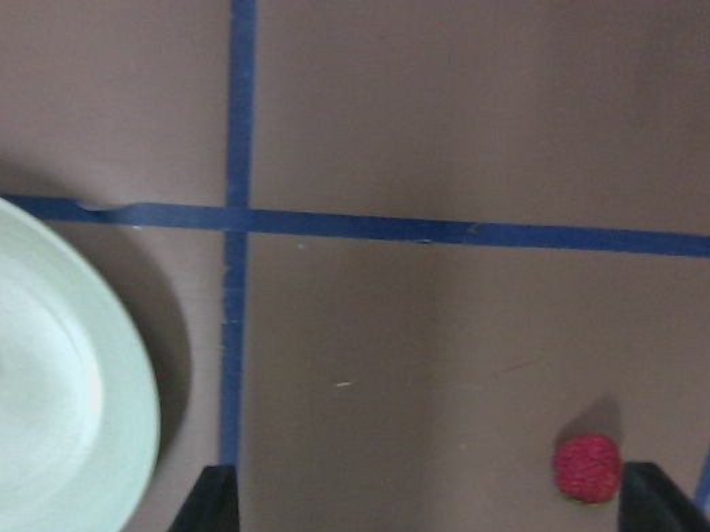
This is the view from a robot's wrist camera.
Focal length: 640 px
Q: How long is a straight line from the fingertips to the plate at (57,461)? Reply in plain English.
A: Distance is 0.206 meters.
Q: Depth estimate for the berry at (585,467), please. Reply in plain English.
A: I'd say 0.291 meters.
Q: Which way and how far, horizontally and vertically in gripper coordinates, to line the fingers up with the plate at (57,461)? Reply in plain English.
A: Shift 0.161 meters left and 0.050 meters down.
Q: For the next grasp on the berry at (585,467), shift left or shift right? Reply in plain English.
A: Looks like right.
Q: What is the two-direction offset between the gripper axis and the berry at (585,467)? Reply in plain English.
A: You'd move 0.079 meters right and 0.053 meters down.
